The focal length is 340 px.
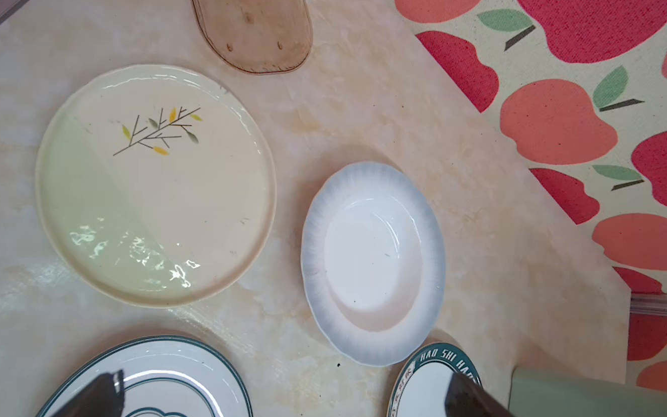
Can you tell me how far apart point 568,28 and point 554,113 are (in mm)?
140

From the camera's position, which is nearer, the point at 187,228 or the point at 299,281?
the point at 187,228

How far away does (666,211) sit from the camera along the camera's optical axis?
68.7cm

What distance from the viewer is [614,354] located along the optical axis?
2.554 ft

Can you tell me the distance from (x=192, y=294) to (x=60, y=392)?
11.6cm

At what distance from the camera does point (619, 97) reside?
21.69 inches

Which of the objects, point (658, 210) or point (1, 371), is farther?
point (658, 210)

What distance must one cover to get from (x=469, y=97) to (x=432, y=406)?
0.462 meters

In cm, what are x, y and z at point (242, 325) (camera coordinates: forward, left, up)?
(32.8, 9.2, -10.9)

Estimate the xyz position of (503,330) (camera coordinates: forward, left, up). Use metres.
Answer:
(0.575, -0.256, -0.177)

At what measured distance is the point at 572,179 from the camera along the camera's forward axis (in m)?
0.698

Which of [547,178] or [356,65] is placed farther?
[547,178]

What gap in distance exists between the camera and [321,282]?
348 millimetres

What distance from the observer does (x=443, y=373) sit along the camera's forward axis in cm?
48.0

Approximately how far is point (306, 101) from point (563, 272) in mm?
595

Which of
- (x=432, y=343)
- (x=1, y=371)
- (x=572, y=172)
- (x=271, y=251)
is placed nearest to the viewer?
(x=1, y=371)

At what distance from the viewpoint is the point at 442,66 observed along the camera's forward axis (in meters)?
0.593

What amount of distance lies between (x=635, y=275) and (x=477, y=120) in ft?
1.802

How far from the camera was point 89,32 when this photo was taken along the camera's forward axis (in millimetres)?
273

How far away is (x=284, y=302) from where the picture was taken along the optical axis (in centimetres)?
35.9

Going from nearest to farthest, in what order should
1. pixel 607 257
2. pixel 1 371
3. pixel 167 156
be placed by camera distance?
pixel 1 371 → pixel 167 156 → pixel 607 257

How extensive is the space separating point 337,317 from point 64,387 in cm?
23.8

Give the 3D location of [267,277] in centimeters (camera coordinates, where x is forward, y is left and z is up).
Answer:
(35.1, 7.2, -6.8)
